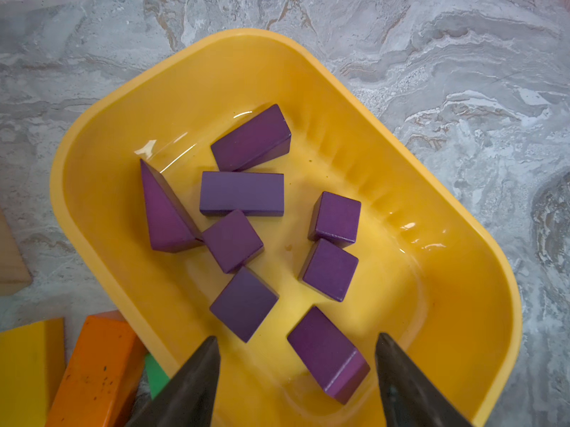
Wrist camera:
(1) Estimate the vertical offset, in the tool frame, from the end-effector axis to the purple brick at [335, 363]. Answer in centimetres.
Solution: down: 5.5cm
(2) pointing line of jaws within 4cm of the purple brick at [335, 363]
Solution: nope
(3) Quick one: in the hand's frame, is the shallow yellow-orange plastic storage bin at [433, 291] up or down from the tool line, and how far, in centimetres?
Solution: down: 4.5cm
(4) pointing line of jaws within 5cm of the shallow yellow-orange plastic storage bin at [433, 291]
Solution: nope
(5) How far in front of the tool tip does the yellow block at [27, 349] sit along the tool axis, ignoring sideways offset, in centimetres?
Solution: about 2.8cm
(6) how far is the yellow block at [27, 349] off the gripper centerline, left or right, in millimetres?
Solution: left: 158mm
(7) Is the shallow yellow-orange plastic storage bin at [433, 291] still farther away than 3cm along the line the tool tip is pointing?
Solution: yep
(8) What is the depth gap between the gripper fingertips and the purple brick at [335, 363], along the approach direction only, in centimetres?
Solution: about 2.8cm
